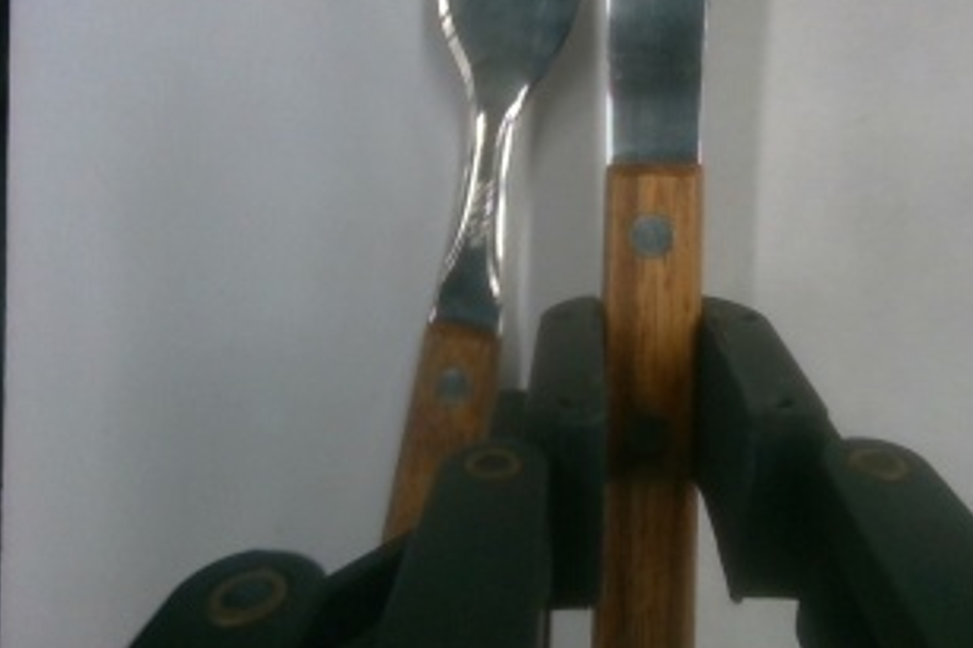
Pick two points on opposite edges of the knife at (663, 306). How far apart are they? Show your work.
Real size ≈ 1.3 cm
Edge pixels: (606, 305), (700, 307)
Size in the image = √((700 − 606)² + (307 − 305)²) = 94 px
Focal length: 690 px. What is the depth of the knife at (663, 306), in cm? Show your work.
Distance from the camera = focal length × real size / size in the image = 690 × 1.3 / 94 = 9.5 cm
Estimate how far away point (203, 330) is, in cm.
12.4
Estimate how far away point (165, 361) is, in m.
0.123
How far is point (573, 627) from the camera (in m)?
0.117
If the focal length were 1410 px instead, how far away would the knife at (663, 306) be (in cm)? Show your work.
Distance from the camera = focal length × real size / size in the image = 1410 × 1.3 / 94 = 19.5 cm
